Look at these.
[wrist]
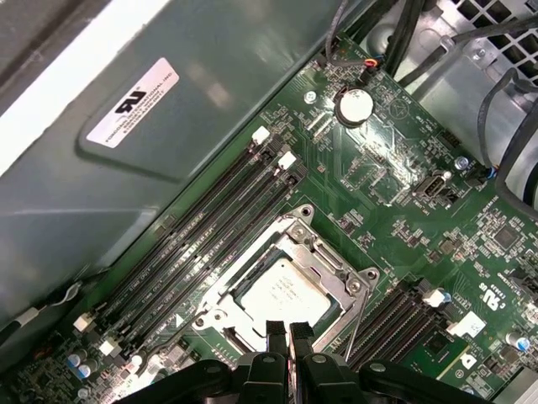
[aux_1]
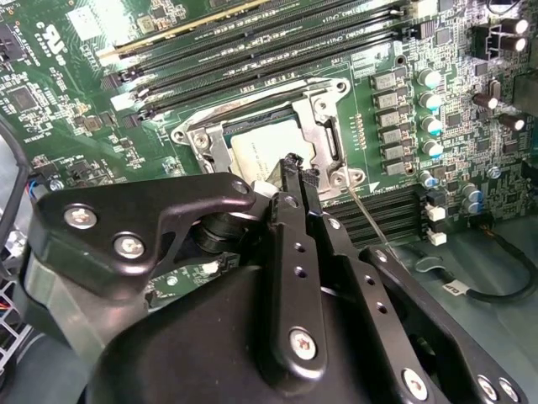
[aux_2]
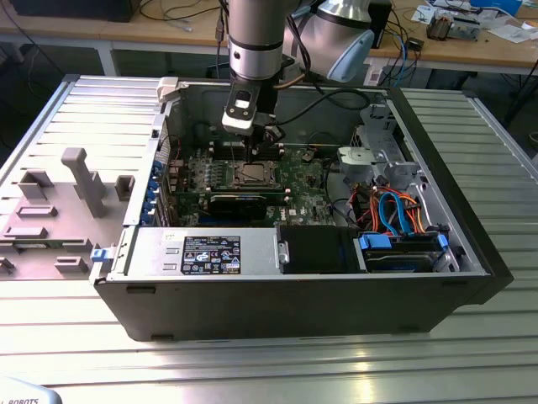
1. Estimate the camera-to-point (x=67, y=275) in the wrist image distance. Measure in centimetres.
16.6 centimeters.
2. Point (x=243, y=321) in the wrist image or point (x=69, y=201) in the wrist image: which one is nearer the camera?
Point (x=69, y=201) in the wrist image.
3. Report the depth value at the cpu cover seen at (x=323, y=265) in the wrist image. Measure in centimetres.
19.6 centimeters.
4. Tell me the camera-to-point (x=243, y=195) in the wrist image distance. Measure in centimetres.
20.1 centimeters.
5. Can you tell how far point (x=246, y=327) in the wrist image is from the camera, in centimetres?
19.7 centimeters.
